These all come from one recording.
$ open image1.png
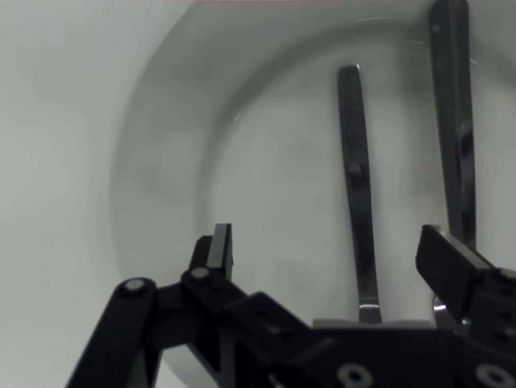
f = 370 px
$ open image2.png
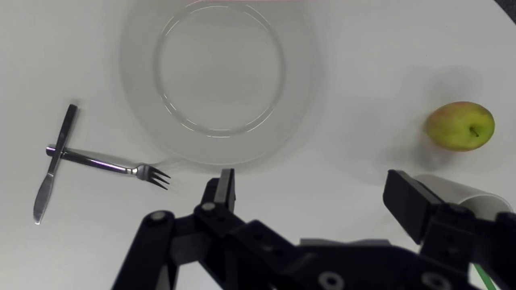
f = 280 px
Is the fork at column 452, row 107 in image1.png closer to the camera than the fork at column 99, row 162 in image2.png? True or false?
True.
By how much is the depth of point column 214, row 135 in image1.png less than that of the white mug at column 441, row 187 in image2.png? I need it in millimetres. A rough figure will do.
196 mm.
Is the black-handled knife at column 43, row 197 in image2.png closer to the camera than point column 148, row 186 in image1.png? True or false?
False.
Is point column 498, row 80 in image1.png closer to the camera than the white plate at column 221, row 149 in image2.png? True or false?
True.
